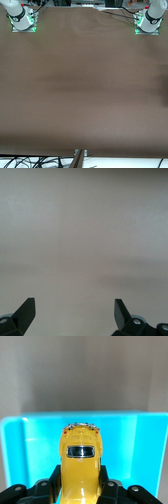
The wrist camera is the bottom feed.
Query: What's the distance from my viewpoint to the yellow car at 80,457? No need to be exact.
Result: 130 millimetres
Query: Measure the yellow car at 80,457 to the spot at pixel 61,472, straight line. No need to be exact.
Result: 27 millimetres
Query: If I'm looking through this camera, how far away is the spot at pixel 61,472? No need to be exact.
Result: 137 millimetres
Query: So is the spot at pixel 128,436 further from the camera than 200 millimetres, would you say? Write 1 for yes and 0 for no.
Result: 1
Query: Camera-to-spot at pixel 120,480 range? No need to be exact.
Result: 411 millimetres
